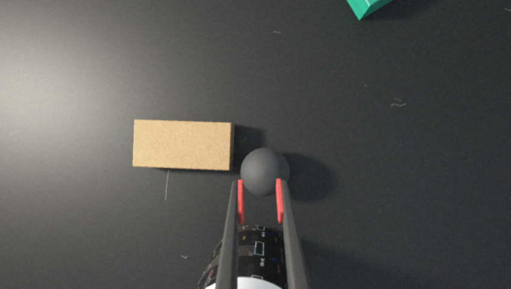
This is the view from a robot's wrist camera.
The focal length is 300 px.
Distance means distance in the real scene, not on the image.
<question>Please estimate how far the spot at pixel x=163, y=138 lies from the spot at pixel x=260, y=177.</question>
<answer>roughly 8.7 centimeters</answer>
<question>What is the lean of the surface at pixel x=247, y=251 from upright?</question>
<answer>roughly 0°</answer>
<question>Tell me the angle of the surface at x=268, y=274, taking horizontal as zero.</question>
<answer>roughly 90°</answer>
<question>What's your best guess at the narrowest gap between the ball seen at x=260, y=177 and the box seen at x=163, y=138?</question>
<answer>roughly 0.9 centimeters</answer>
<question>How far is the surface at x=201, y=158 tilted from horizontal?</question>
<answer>roughly 0°</answer>
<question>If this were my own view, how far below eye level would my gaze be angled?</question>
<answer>roughly 88°</answer>
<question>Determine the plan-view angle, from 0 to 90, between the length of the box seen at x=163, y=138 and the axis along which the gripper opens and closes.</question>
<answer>roughly 4°</answer>
